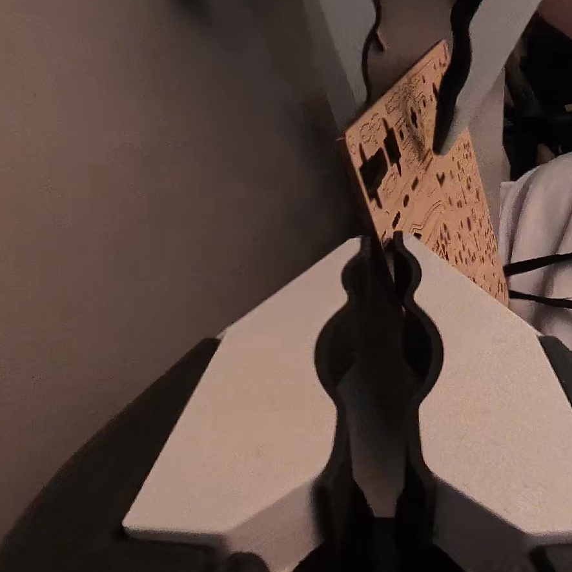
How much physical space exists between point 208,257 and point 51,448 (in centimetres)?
6.3

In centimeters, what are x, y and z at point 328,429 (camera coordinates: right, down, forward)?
(0.7, 2.1, 7.8)

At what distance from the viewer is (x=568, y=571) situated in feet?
0.179

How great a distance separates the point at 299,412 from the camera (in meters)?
0.081

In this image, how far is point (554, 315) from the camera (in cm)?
32.7

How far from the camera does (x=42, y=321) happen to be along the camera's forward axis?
129 millimetres

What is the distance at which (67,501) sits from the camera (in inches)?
2.95

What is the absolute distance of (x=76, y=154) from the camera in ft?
0.453

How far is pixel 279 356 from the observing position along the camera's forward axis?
94mm

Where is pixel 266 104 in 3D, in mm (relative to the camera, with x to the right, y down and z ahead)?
(-5, -63, 186)

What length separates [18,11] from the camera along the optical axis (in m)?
0.133

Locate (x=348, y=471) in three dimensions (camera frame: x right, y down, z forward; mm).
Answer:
(11, 31, 87)

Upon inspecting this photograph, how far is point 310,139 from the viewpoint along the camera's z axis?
20.1cm
